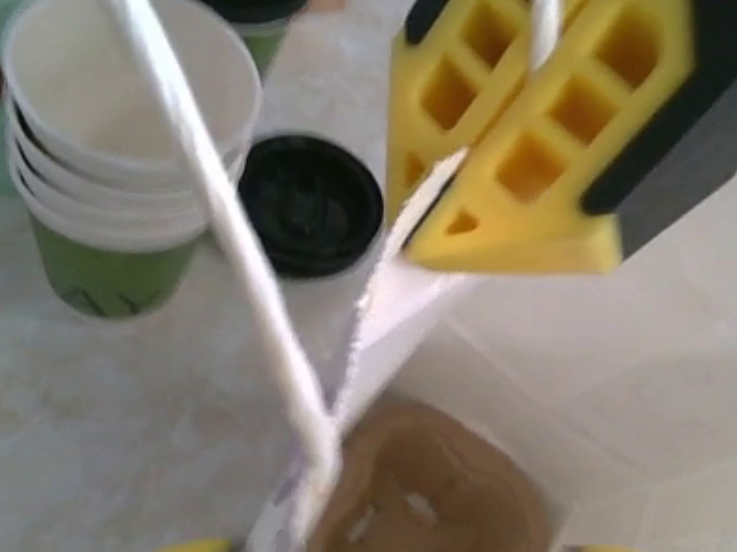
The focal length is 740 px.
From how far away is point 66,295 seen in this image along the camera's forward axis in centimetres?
36.2

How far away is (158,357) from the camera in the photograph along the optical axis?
38.6 cm

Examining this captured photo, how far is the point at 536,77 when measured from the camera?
0.119 m

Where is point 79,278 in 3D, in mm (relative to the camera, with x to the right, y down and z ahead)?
(-128, 1, 334)

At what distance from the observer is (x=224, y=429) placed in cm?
37.9

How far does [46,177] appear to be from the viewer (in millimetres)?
272

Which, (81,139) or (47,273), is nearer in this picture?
(81,139)

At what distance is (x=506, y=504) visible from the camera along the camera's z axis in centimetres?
35.6

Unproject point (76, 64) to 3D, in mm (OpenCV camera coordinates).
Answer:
(-112, -81, 292)

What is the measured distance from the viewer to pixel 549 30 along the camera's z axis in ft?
0.377

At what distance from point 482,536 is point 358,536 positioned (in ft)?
0.202

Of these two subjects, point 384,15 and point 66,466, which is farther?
point 384,15

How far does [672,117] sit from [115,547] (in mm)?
314

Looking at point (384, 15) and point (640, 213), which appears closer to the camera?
point (640, 213)

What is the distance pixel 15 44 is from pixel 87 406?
0.576 feet

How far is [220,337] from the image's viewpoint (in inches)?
15.86

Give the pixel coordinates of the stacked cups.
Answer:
(121, 156)

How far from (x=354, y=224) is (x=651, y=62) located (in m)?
0.332
